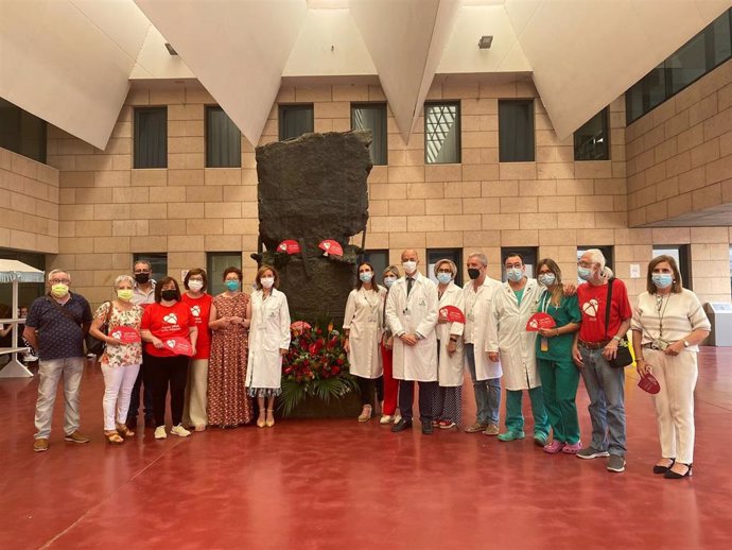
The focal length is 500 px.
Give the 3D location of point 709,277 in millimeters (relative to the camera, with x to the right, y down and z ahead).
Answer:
(7789, 60, 11305)

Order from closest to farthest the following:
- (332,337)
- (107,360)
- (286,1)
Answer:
(107,360) → (332,337) → (286,1)

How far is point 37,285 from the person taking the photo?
451 inches

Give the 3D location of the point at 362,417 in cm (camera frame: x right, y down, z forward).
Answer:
(-4, 144, 502)

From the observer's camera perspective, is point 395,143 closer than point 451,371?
No

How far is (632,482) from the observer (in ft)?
10.9

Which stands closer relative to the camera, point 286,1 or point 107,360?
point 107,360

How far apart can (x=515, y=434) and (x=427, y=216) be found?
760 centimetres

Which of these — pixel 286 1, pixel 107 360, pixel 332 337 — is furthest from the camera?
pixel 286 1

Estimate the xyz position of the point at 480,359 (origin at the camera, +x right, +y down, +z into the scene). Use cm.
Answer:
(102, 75, 445)

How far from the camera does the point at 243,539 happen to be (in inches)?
102

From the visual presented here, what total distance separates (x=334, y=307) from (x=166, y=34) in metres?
5.42

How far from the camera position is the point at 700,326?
3.27m

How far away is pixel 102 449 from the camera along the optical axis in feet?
13.8

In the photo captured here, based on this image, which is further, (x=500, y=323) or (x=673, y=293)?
(x=500, y=323)

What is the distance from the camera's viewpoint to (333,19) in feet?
36.9

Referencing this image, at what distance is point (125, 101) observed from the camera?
11594 mm

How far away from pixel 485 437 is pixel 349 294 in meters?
1.95

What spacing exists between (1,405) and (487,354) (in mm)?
5891

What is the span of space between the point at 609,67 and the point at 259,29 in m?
6.47

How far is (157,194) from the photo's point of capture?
11492mm

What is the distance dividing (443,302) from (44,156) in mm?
11085

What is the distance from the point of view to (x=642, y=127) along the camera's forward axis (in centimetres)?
1077
